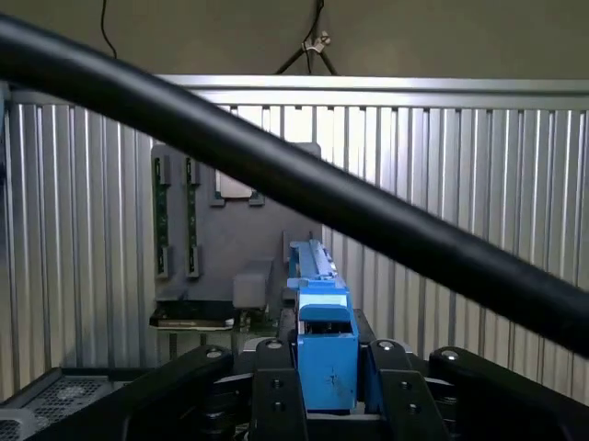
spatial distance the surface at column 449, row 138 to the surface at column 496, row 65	114 cm.
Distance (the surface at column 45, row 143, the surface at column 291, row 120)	31 cm.
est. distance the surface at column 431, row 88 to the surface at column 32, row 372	62 cm.
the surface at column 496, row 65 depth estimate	133 cm.
